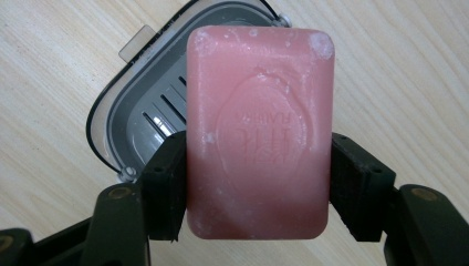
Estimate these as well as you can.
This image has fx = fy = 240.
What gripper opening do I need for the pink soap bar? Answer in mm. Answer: 49 mm
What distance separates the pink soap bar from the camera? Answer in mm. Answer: 78 mm
